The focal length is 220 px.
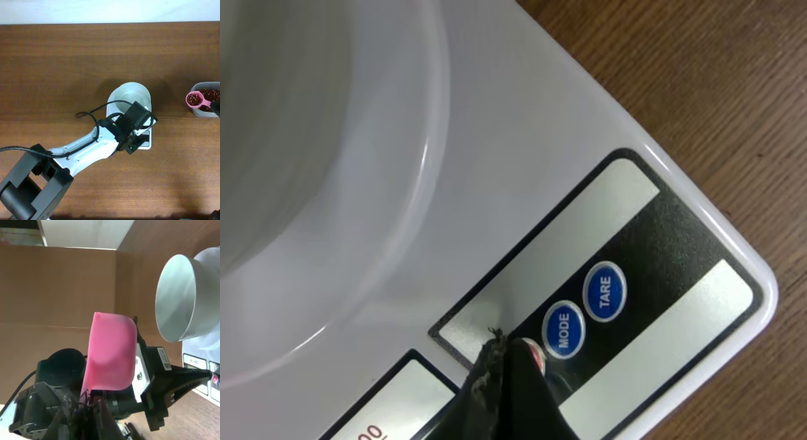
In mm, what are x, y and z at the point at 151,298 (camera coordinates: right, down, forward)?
(115, -90, 636)

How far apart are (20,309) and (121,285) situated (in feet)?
1.69

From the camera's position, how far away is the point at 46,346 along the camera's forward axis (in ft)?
3.57

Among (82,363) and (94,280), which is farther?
(94,280)

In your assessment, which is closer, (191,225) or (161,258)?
(191,225)

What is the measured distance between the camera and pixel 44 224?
2.845 ft

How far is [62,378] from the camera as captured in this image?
25.9 cm

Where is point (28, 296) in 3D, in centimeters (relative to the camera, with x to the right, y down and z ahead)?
(-41.2, -16.8, 107.5)

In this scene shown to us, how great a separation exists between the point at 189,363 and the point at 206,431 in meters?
0.11

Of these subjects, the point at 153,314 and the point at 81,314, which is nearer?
the point at 153,314

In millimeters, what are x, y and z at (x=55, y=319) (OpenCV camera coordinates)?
(-280, -55, 1095)

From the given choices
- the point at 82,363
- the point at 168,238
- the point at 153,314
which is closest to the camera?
the point at 82,363

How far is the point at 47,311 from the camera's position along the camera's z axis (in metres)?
1.09

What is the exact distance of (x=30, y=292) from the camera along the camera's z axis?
1076 millimetres

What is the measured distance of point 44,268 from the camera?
1.09 meters

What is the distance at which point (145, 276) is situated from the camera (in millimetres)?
687

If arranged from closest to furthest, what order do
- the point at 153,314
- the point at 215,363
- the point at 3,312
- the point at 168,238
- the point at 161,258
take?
1. the point at 215,363
2. the point at 168,238
3. the point at 161,258
4. the point at 153,314
5. the point at 3,312

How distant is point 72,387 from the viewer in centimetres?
25.1

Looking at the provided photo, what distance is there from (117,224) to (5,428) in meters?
0.80

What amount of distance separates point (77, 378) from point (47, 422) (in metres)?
0.10

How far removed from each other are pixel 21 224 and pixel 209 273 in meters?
1.06

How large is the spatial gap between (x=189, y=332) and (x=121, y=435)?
0.23 m

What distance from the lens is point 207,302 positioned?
26.5 cm
